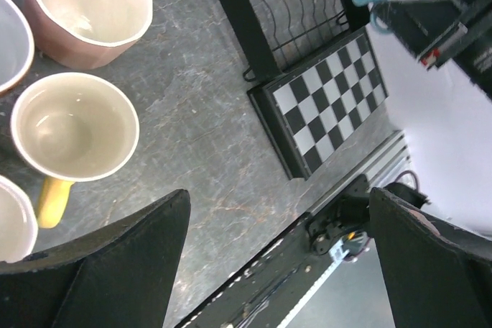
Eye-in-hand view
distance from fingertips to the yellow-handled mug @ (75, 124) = 10 inches
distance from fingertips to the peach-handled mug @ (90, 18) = 12 inches
